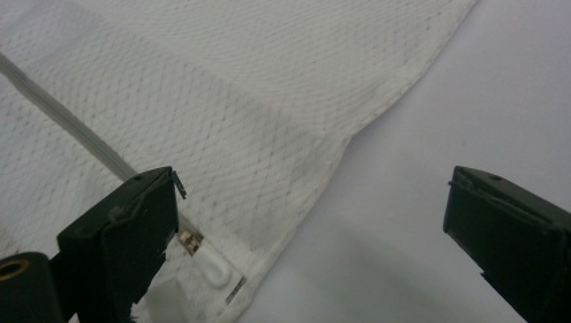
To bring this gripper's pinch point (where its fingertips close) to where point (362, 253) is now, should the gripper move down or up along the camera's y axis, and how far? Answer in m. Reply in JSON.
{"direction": "down", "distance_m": 0.038}

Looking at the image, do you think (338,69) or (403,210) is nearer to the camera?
(403,210)

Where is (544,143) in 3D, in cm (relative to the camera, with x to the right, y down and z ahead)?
(13.4, -0.9, 15.0)

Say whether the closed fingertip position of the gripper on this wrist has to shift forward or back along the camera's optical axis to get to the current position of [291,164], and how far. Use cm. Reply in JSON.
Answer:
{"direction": "forward", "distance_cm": 4.9}

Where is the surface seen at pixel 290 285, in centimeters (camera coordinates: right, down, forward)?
(0.2, 5.9, 13.7)

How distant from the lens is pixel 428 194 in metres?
0.150

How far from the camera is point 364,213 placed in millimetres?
150

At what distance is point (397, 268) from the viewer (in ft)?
0.454

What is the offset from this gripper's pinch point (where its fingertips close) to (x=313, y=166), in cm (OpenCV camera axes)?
(0.7, -0.4, 4.8)

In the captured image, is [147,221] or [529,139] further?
[529,139]

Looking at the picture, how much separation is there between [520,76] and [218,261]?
0.198 meters

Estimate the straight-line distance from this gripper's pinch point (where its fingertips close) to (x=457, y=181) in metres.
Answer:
0.050

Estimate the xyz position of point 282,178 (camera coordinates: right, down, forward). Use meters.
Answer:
(-0.002, 0.009, 0.159)

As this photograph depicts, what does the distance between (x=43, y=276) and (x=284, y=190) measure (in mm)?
111

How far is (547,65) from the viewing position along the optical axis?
0.169 m

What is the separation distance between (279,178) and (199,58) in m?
0.104

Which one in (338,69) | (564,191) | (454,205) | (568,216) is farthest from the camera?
(338,69)

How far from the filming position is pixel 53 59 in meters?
0.206

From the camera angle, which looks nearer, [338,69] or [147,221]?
[147,221]

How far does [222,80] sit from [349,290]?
0.143 meters

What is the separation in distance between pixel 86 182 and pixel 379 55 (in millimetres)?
191

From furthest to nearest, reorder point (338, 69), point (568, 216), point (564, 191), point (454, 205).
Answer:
point (338, 69) → point (564, 191) → point (454, 205) → point (568, 216)

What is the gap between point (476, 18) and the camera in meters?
0.196

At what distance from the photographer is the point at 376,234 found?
0.476 feet

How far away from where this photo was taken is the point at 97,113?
18.3 cm

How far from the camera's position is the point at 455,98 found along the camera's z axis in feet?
0.560
